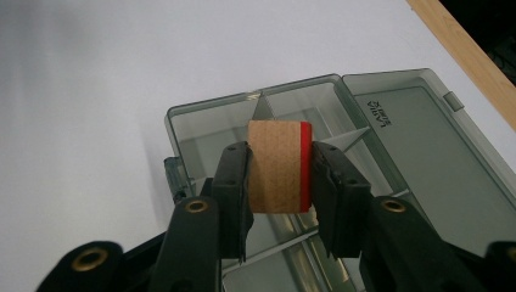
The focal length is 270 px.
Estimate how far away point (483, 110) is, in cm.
28.3
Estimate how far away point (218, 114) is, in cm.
18.1
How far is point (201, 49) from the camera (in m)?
0.24
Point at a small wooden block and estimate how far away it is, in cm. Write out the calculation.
Position in the image: (280, 138)
Endpoints: (279, 121), (279, 212)
Size in pixels = 212 - 121 = 91 px
Actual size ≈ 3.1 cm
Depth = focal length * actual size / size in pixels = 270 * 3.1 / 91 = 9.2 cm
